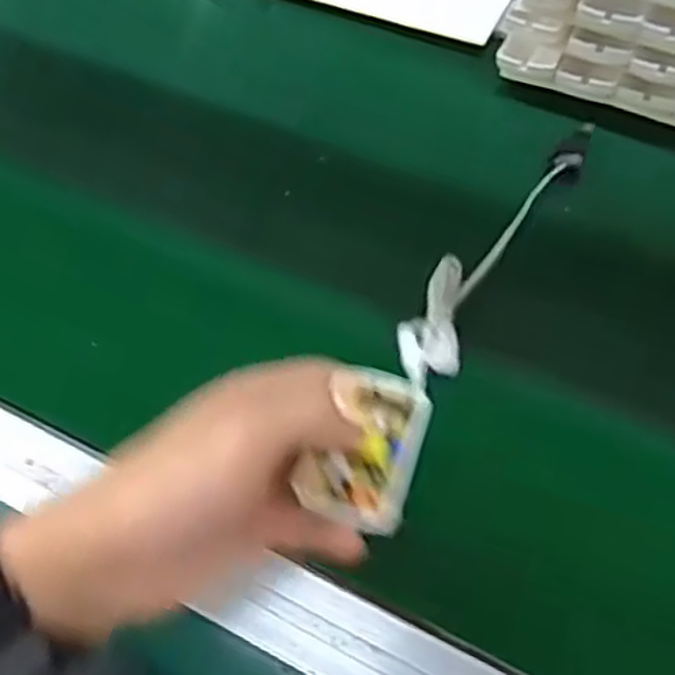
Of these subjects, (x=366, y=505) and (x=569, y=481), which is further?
(x=569, y=481)

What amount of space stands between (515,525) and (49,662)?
32.7cm

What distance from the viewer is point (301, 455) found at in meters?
0.335

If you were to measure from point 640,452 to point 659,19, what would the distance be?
0.862ft

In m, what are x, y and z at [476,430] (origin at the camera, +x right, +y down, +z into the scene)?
(0.087, 0.059, 0.540)

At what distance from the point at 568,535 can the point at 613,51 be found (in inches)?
11.88

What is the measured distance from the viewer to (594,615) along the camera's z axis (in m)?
0.480

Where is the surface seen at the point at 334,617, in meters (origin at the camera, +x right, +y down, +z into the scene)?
(-0.002, 0.125, 0.381)

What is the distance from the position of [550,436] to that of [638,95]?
0.741 feet

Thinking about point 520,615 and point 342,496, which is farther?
point 520,615

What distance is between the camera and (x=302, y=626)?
377 millimetres

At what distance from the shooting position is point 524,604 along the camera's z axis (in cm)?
50.0

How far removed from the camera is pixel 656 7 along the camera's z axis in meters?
0.518

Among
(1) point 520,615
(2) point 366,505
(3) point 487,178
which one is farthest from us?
(3) point 487,178

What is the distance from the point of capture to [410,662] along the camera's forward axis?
375 mm

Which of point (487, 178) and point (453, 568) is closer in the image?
point (453, 568)

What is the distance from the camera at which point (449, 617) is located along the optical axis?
51.2 centimetres

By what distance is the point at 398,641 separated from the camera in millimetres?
379

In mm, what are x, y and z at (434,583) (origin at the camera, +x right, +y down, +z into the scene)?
(58, 149, 521)

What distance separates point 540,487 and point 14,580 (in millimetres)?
336

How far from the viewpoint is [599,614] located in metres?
0.480

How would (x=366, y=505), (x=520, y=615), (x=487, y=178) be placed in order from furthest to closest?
(x=487, y=178)
(x=520, y=615)
(x=366, y=505)

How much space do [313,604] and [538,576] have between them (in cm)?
17.8
